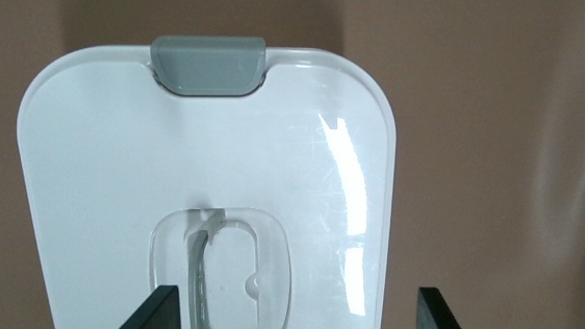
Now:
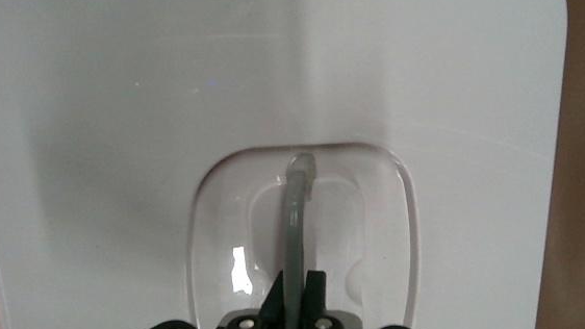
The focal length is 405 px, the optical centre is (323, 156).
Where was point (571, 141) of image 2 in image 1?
[570, 90]
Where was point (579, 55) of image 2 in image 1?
out of view
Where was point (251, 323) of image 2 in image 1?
on the gripper
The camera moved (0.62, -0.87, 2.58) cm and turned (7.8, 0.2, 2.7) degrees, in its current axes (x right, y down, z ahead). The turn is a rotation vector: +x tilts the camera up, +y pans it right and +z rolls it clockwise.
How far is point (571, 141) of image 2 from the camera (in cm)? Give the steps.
In image 1: (570, 90)
Lens distortion: small
Without the rotation = (570, 90) rotated by (-7.8, -0.2, -2.7) degrees = (562, 134)
Parallax in x = 562 - 571 = -9 px, too small to triangulate
Depth by eye ≈ 41.8 cm
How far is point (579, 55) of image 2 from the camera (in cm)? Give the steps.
In image 1: out of view, so can't triangulate
Depth by eye ≈ 40.5 cm
